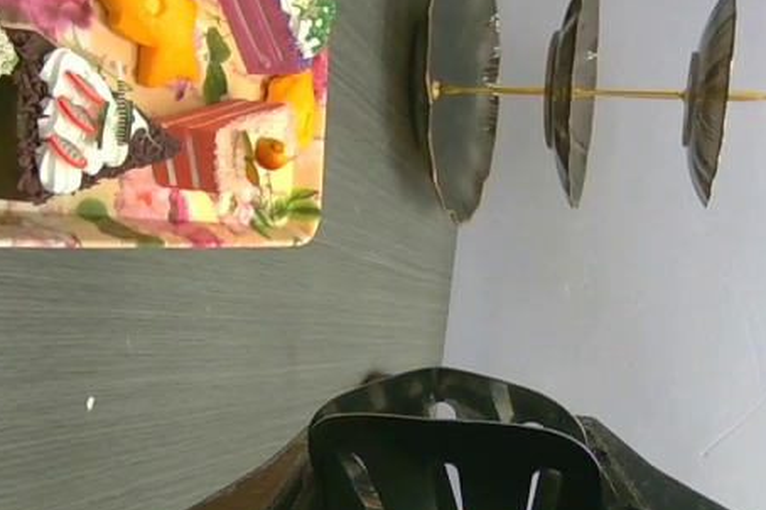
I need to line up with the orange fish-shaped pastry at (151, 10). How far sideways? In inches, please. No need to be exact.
left: 5 inches
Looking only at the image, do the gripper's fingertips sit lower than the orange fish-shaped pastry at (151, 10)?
yes
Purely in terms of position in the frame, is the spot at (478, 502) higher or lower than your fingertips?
lower
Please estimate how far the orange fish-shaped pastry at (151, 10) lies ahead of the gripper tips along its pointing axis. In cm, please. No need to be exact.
17 centimeters
